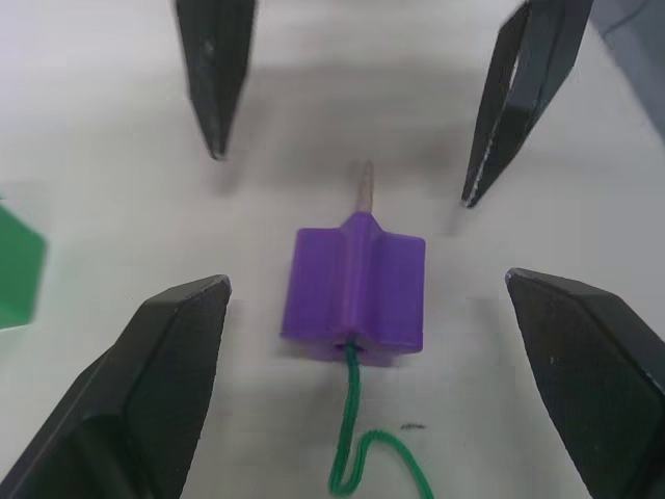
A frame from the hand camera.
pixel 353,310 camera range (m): 0.09
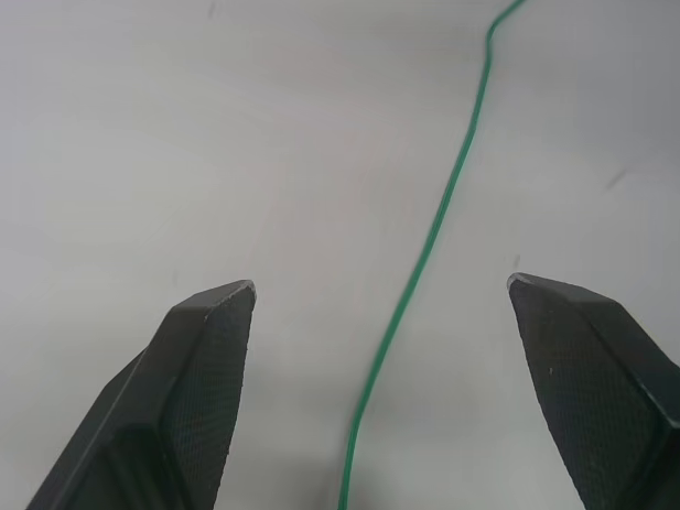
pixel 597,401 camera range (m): 0.07
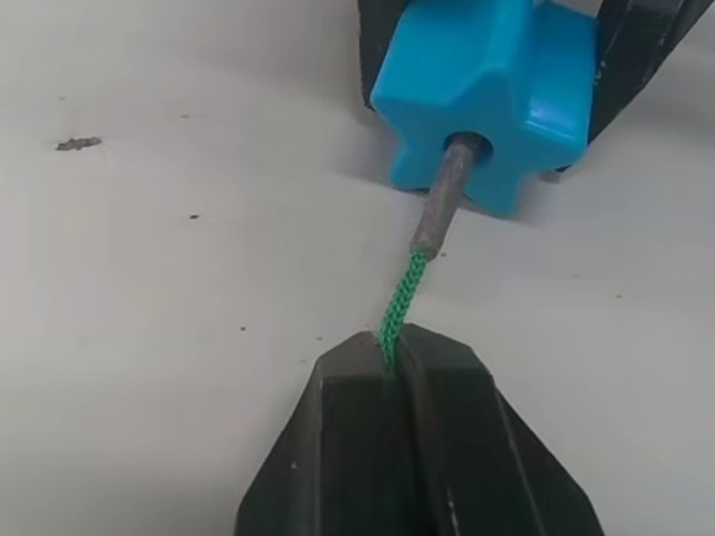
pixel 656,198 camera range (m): 0.12
